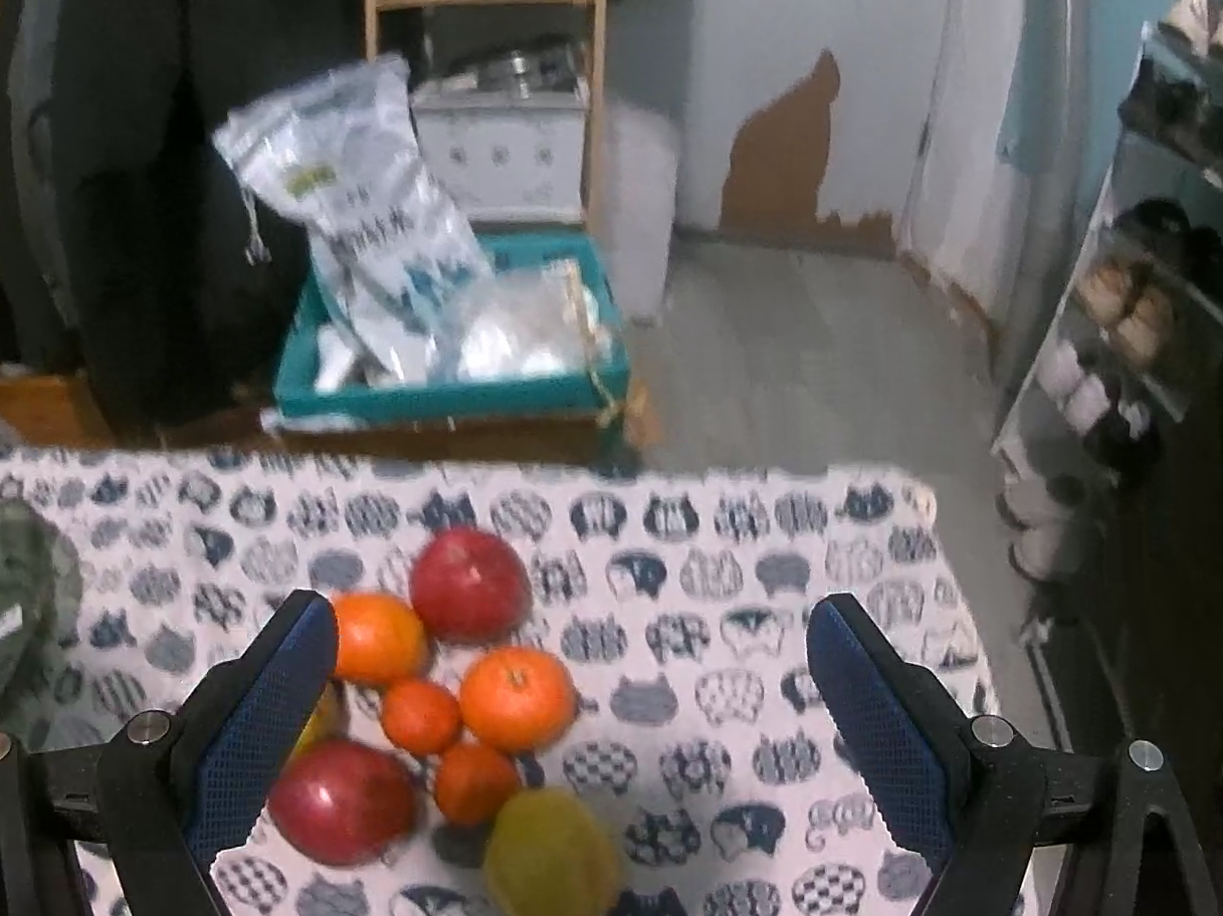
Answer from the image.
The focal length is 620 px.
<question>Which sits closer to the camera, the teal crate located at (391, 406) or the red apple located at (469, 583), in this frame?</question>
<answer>red apple</answer>
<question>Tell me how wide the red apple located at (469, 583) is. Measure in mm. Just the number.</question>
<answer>69</answer>
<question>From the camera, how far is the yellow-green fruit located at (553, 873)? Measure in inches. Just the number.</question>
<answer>8.6</answer>
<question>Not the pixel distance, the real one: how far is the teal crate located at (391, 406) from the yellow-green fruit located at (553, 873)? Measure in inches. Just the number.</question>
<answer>17.3</answer>
